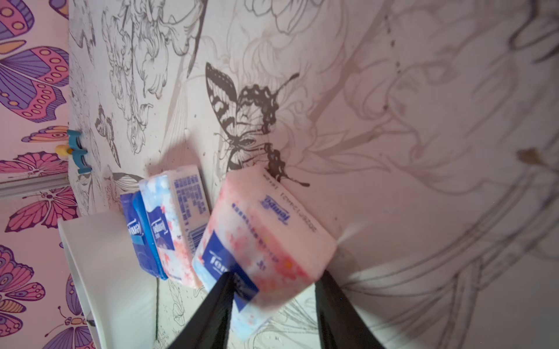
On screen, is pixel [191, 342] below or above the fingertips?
below
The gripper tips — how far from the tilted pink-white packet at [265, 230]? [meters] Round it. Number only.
0.03
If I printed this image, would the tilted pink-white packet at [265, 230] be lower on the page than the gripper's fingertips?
no
